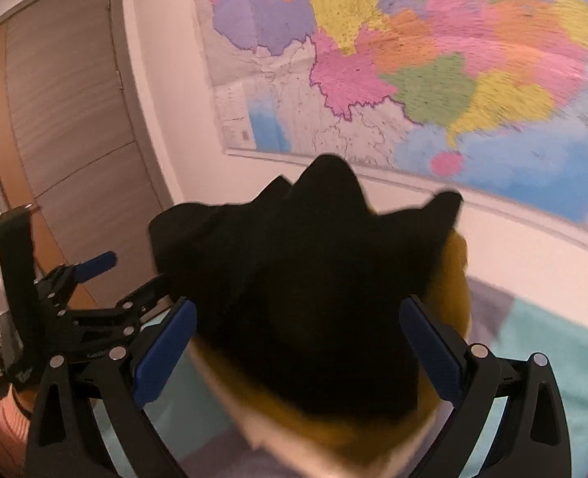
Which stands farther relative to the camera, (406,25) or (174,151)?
(174,151)

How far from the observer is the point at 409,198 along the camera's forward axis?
0.248 metres

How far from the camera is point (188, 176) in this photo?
0.808 m

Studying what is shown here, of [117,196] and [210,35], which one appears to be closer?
[210,35]

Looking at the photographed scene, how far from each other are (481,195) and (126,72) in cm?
130.4

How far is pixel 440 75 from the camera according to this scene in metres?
0.155

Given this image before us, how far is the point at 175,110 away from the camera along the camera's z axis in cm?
64.1

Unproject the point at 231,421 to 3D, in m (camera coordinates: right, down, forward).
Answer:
(-0.066, 0.191, 0.209)

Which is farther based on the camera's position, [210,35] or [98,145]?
[98,145]

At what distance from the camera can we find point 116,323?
0.128m

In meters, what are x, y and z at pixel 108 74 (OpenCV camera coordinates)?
(-0.846, -0.729, 0.730)

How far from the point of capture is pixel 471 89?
0.466 feet

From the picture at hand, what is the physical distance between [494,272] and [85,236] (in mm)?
1334

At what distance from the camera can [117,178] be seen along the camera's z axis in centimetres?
89.6

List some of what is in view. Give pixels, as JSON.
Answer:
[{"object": "pale turquoise bed cover", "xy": [554, 356]}, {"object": "grey-brown door", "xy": [73, 127]}]

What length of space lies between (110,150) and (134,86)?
0.309 metres

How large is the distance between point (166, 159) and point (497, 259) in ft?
3.656

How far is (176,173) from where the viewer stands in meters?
0.918
